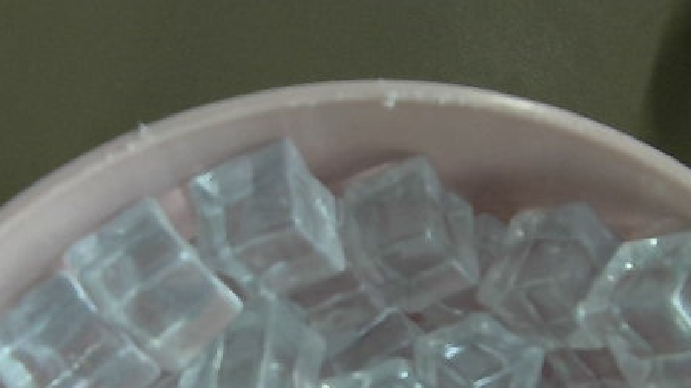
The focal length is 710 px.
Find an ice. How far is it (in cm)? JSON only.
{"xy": [148, 281], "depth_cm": 13.5}
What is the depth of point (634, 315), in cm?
13.5
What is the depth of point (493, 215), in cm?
15.2
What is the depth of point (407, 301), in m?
0.152
